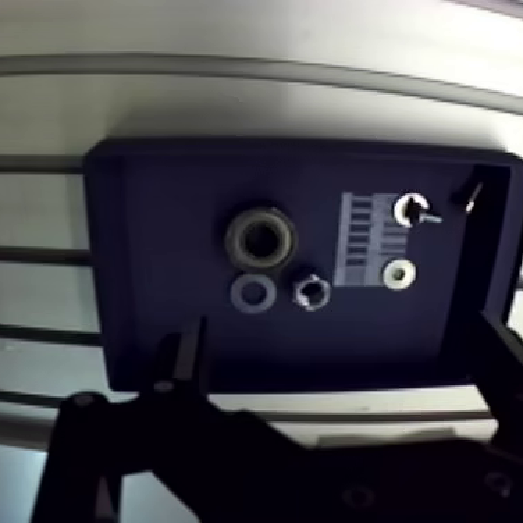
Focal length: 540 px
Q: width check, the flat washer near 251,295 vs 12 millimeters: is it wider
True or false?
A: True
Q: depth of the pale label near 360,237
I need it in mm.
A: 261 millimeters
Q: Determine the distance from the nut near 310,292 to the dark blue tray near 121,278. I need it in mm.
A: 94 millimeters
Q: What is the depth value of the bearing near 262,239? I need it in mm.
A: 258 millimeters
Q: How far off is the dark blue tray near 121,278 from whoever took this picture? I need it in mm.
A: 259 millimeters
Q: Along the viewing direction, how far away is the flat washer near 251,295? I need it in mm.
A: 273 millimeters
